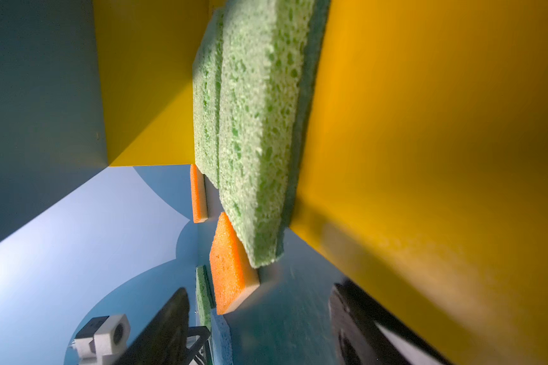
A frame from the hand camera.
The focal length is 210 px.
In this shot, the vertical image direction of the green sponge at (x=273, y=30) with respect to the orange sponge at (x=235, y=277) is up.
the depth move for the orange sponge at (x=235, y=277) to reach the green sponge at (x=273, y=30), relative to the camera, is closer
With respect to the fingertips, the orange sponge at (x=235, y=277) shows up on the left side of the frame.
